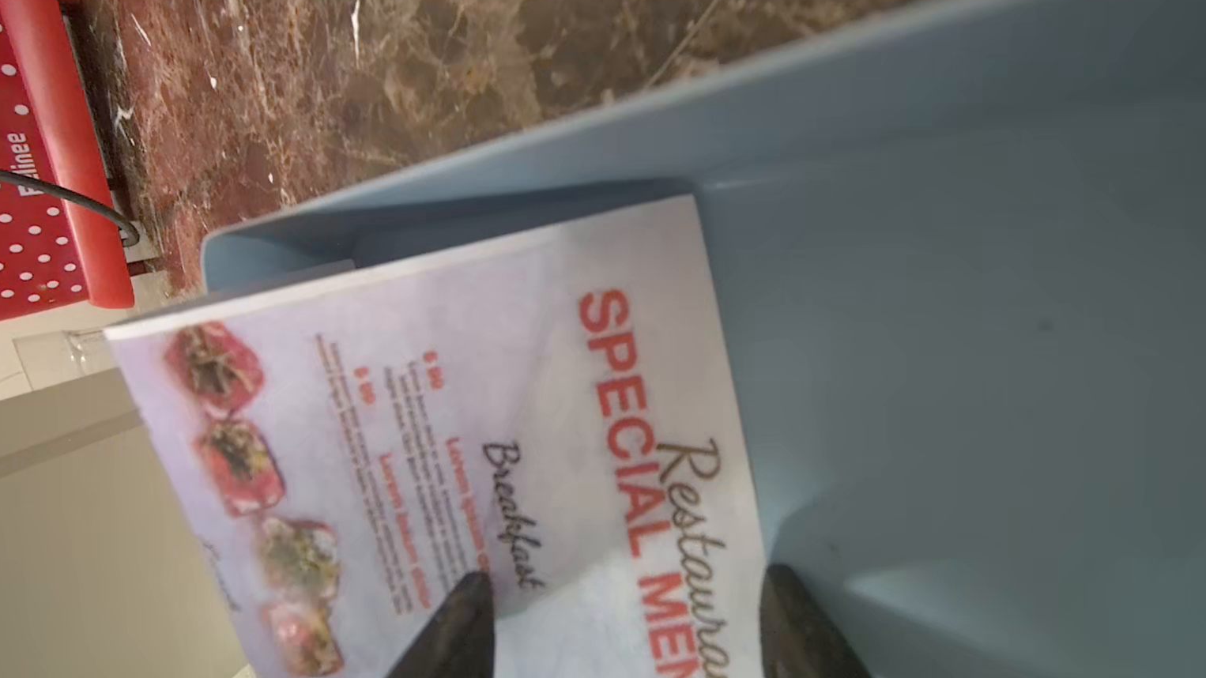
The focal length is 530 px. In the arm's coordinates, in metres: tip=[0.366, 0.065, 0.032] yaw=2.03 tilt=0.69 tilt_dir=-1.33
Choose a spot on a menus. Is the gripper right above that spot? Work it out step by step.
Menus: pixel (415, 422)
Spot straight below the gripper: (628, 598)
Offset right in the picture ≈ -0.032 m
Offset up in the picture ≈ 0.030 m
Picture right, in the arm's axes = (cos(yaw), sin(yaw)) = (cos(2.03), sin(2.03)) = (-0.443, 0.896)
Picture up, in the arm's axes = (-sin(yaw), cos(yaw)) = (-0.896, -0.443)
Move = offset right × picture right + offset up × picture up = -0.032 × (-0.443, 0.896) + 0.030 × (-0.896, -0.443) = (-0.013, -0.042) m
Goal = tip + move = (0.366, 0.065) + (-0.013, -0.042) = (0.353, 0.023) m
Distance to move = √((-0.013)² + (-0.042)²) = 0.044 m
Lined up (within 0.02 m)? 0.044 ≥ 0.02, so no
